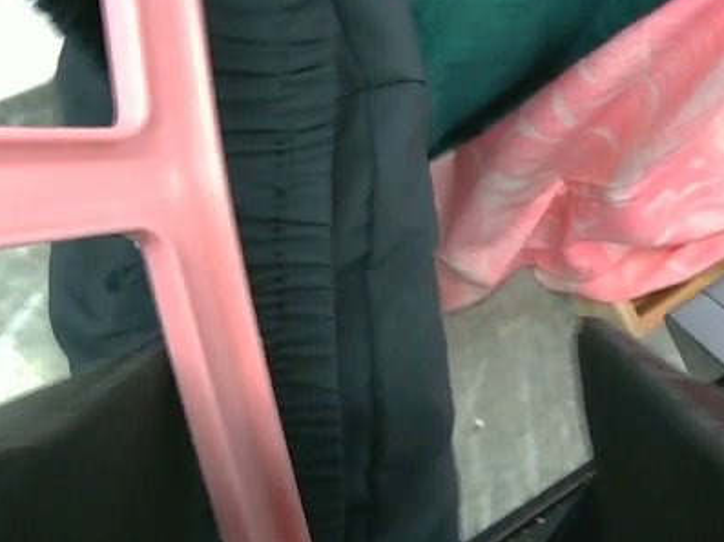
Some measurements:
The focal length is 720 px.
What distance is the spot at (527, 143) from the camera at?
approximately 426 millimetres
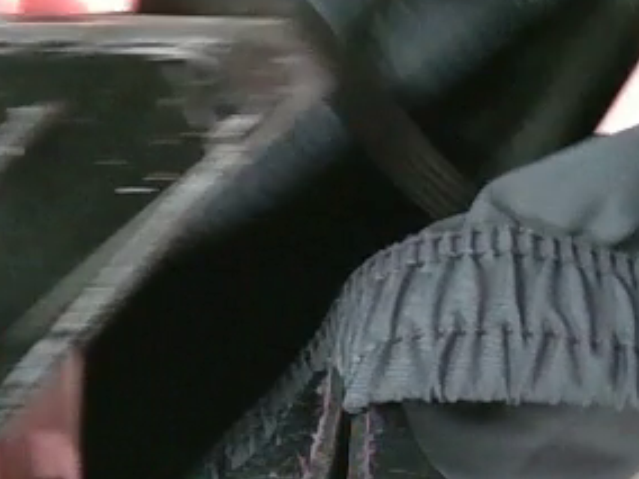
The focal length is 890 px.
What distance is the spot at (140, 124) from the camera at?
approximately 127 millimetres
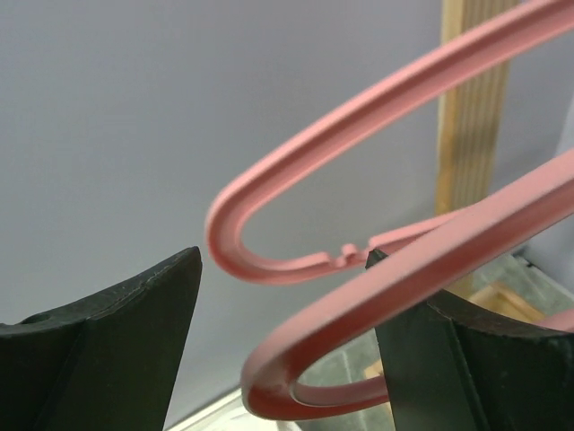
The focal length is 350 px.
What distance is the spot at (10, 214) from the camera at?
approximately 261 millimetres
